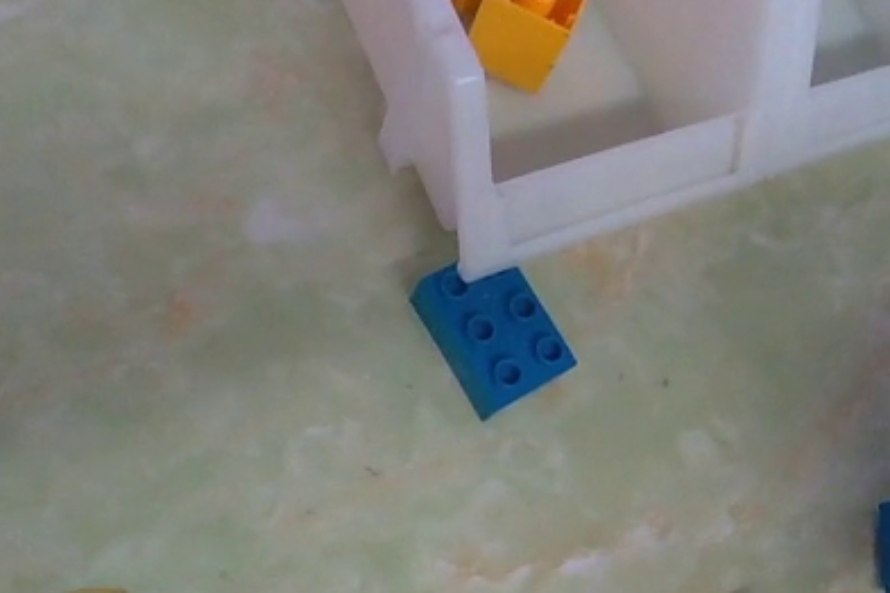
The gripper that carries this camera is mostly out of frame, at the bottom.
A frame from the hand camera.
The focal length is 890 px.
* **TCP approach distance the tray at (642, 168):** 20.5 cm
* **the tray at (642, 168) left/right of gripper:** right
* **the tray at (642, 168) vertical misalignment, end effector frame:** 3.0 cm down
